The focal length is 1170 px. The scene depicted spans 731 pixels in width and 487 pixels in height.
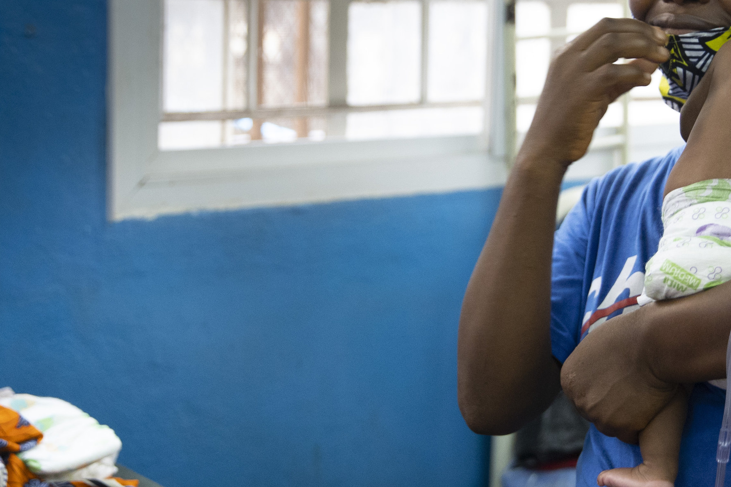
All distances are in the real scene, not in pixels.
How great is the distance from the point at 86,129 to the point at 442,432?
1290 mm

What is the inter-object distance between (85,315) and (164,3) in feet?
2.26

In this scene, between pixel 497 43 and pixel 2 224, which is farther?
pixel 497 43

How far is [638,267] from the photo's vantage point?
123 centimetres

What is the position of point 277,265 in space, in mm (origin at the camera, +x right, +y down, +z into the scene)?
(-204, 50, 2756)

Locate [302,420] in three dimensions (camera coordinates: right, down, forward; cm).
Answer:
(-15, 43, 288)

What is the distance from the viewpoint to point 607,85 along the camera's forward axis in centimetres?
120

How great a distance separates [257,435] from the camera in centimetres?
280

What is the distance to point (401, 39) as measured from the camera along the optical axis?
300 cm

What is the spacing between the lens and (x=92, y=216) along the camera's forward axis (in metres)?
2.46

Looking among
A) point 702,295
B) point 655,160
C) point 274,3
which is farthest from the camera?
point 274,3

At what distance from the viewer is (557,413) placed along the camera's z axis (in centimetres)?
314

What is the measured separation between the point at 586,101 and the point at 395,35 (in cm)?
183

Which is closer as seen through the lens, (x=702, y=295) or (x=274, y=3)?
(x=702, y=295)

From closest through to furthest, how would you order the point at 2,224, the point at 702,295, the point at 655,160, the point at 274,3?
the point at 702,295
the point at 655,160
the point at 2,224
the point at 274,3

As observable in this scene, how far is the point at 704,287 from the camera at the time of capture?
1.07 meters

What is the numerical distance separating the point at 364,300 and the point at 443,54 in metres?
0.70

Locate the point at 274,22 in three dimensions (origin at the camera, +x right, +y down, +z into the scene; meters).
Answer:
(-0.21, -0.52, 2.77)

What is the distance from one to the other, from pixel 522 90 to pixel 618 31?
200 centimetres

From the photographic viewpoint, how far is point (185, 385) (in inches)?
105

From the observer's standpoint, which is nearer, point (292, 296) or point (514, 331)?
point (514, 331)

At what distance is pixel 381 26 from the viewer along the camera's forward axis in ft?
9.71

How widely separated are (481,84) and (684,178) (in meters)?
2.02
